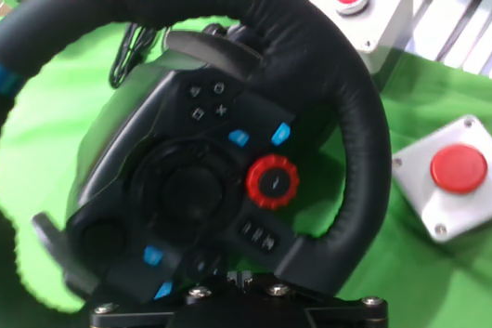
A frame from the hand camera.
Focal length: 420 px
> If you packed items into a bag while scanning the picture left to right, would the red dial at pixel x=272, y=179 go in after the red button at pixel x=459, y=164?
No
> Which sits closer to the frame's right border: the red dial or the red button at pixel x=459, y=164?
The red button
